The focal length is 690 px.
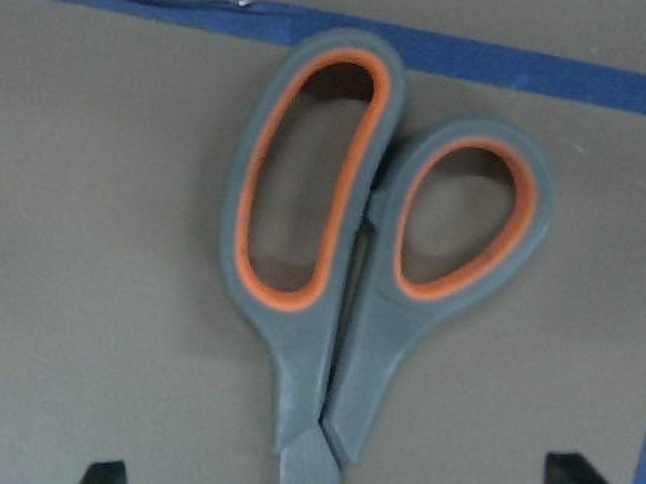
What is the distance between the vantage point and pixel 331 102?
0.171 meters

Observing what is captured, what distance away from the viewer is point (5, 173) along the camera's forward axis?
16.5 cm

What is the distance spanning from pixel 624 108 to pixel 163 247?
123 mm

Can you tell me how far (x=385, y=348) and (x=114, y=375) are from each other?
2.76 inches

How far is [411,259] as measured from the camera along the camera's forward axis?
18.0 centimetres

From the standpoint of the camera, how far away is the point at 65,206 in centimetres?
16.8

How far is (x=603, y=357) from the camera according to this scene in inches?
7.50

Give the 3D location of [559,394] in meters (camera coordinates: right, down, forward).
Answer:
(0.063, 0.041, 0.191)

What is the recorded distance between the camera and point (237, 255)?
17.0 cm

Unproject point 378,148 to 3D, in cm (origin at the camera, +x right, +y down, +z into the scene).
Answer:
(1.3, -2.2, 16.6)

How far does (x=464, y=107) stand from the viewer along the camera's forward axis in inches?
6.92

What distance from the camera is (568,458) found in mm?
146

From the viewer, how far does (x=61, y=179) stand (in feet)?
0.546

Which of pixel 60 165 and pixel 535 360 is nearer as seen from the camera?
pixel 60 165

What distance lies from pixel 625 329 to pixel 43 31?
0.168 metres

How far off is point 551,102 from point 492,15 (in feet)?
0.088

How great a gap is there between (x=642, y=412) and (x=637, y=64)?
93mm

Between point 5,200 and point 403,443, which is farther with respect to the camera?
point 403,443

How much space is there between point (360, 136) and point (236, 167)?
3.1 centimetres

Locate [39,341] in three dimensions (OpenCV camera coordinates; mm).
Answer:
(-72, 25, 172)

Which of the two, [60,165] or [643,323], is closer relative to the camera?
[60,165]
